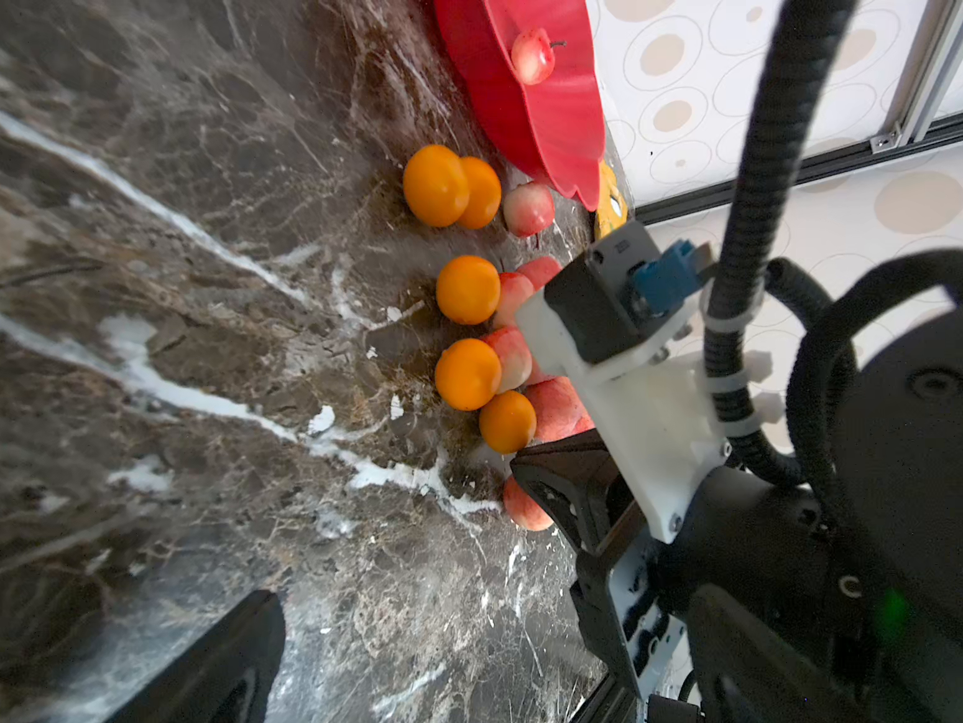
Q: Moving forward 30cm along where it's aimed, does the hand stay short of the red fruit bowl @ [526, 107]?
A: No.
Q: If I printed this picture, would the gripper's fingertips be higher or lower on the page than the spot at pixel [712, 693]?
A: Higher.
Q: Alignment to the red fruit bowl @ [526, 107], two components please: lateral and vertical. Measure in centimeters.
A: Right: 2.4cm, up: 10.5cm.
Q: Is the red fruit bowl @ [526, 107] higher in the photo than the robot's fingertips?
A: Yes.
